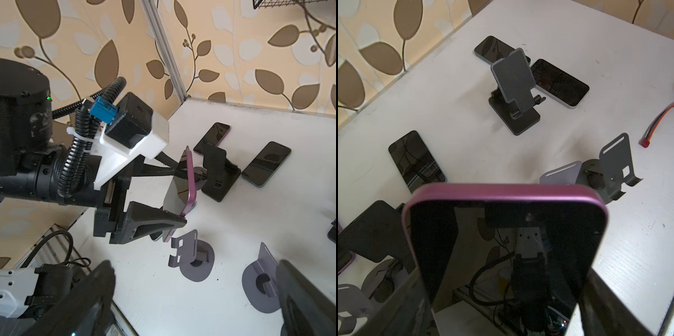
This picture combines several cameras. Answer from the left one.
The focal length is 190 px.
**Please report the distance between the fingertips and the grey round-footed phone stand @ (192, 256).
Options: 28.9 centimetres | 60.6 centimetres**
28.9 centimetres

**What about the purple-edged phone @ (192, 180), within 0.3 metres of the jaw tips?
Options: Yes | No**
Yes

